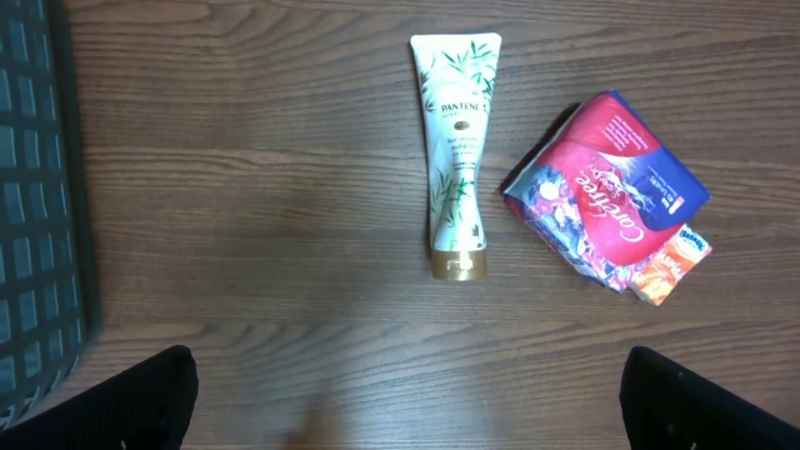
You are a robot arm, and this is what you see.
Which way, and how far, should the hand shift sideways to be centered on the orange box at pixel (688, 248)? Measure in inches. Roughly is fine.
Right 10 inches.
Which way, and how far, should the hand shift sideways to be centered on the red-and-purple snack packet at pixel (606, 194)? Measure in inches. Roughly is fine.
Right 7 inches.
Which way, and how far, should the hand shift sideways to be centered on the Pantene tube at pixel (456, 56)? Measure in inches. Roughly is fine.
Right 2 inches.
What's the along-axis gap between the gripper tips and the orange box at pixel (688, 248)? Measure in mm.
242 millimetres.
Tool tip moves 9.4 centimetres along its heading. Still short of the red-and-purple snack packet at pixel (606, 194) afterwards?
Yep.
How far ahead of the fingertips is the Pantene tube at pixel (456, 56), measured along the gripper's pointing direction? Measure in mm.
302 millimetres.
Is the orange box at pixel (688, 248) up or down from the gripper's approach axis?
Down.
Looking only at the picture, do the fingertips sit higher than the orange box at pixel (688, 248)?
Nope.
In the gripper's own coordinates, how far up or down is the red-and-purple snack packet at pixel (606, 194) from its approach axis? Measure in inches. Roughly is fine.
Down 2 inches.
